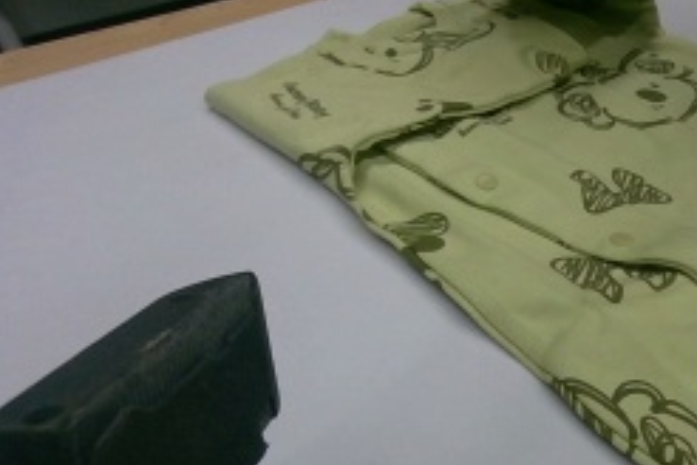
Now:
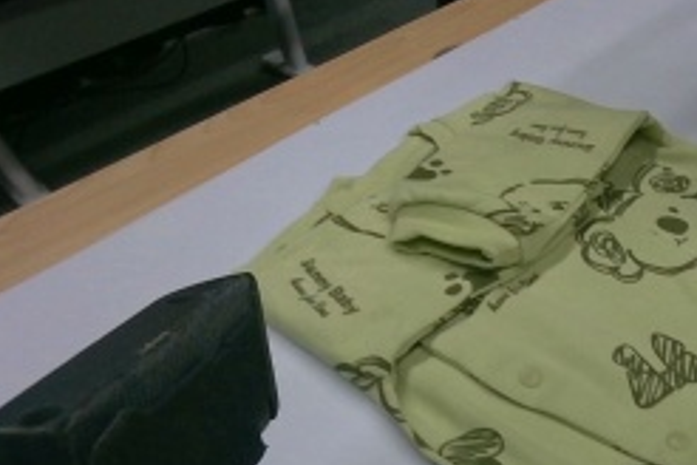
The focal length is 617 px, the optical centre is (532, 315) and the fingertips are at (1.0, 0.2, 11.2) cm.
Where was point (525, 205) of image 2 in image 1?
[509, 63]
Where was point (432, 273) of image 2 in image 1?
[407, 96]
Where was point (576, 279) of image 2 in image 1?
[548, 122]
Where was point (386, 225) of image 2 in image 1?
[371, 61]
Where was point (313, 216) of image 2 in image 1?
[303, 55]
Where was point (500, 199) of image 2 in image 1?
[484, 52]
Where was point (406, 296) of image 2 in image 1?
[378, 108]
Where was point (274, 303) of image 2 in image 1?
[252, 110]
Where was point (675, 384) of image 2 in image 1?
[628, 200]
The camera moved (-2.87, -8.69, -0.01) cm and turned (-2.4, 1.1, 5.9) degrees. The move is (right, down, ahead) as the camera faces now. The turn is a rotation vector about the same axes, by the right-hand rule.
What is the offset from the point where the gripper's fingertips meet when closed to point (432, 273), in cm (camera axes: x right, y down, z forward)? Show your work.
Match in image 1: (407, 96)
Lens distortion: small
Corrected for the turn = (407, 96) rotated by (2.4, -1.1, -5.9) degrees = (369, 80)
Shift in y = 80 − 273 = -193 px
Pixels from centre = 80 − 315 = -235 px
Depth = (focal length × move down − pixels from centre × move ahead) ÷ shift = (617 × (-8.69) − (-235) × (-0.01)) ÷ (-193) = (-5361.73 − 2.35) ÷ (-193) = -5364.08 ÷ (-193) = 27.8 cm
Right of the camera = (x − centre x) × depth ÷ focal length = (432 − 532) × 27.8 ÷ 617 = -4.5 cm
Down from the camera = (y − centre y) × depth ÷ focal length = (273 − 315) × 27.8 ÷ 617 = -1.9 cm
From the fingertips = (right, down, depth) − fingertips = (-4.5, -1.9, 27.8) − (1.0, 0.2, 11.2) = (-5.5, -2.1, 16.6) cm
Between the fingers? no
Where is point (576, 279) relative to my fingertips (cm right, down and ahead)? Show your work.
Match in image 1: (548, 122)
Lens distortion: small
Corrected for the turn = (548, 122) rotated by (2.4, -1.1, -5.9) degrees = (515, 93)
Shift in y = 93 − 279 = -186 px
Pixels from centre = 93 − 315 = -222 px
Depth = (focal length × move down − pixels from centre × move ahead) ÷ shift = (617 × (-8.69) − (-222) × (-0.01)) ÷ (-186) = (-5361.73 − 2.22) ÷ (-186) = -5363.95 ÷ (-186) = 28.8 cm
Right of the camera = (x − centre x) × depth ÷ focal length = (576 − 532) × 28.8 ÷ 617 = 2.1 cm
Down from the camera = (y − centre y) × depth ÷ focal length = (279 − 315) × 28.8 ÷ 617 = -1.7 cm
From the fingertips = (right, down, depth) − fingertips = (2.1, -1.7, 28.8) − (1.0, 0.2, 11.2) = (1.1, -1.9, 17.6) cm
Between the fingers? no
